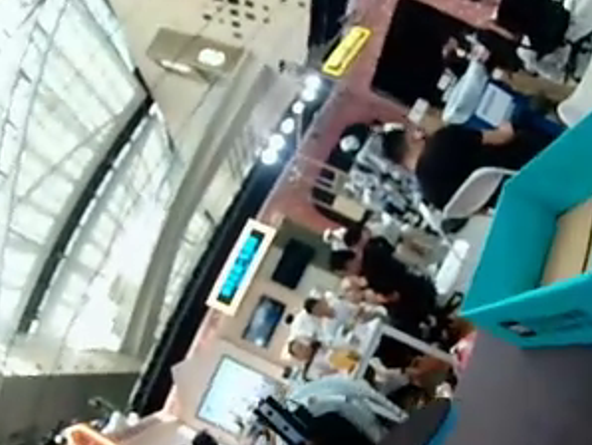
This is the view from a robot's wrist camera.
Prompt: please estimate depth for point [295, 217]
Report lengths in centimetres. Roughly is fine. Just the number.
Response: 675

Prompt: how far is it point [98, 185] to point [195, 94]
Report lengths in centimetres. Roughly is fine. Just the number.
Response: 205

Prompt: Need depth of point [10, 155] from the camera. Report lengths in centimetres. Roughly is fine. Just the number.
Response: 451

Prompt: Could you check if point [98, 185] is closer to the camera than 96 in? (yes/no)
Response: no

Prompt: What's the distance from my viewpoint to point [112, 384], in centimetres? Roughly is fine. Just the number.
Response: 622

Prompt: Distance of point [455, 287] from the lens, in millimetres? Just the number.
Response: 2583

